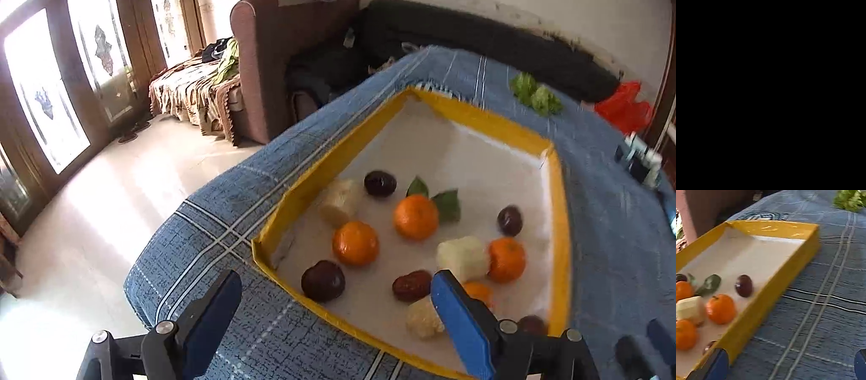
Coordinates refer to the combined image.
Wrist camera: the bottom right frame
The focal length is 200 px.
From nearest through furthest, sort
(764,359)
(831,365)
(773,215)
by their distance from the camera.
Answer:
(831,365) < (764,359) < (773,215)

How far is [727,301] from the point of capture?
23.0 cm

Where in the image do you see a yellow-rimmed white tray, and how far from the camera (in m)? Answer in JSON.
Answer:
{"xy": [774, 287], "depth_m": 0.230}

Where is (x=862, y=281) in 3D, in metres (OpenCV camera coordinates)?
(0.125, -0.007, 0.252)

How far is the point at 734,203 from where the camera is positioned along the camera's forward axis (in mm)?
1554

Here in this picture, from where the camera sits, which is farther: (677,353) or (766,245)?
(766,245)

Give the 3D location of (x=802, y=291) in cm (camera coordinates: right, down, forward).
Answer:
(4.2, 0.9, 26.0)

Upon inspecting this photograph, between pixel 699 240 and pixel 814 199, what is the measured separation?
386mm

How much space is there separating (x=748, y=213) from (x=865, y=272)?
0.404 metres

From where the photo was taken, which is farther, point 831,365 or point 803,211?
point 803,211

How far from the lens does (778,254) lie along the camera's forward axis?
0.345 meters

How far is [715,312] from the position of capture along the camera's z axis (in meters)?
0.223

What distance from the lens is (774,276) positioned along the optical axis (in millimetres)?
225

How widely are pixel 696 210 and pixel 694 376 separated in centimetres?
146.0

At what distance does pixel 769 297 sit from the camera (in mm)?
224

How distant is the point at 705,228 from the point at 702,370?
151.0 cm

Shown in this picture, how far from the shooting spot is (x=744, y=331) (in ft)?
0.639

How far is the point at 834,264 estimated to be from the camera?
0.294m
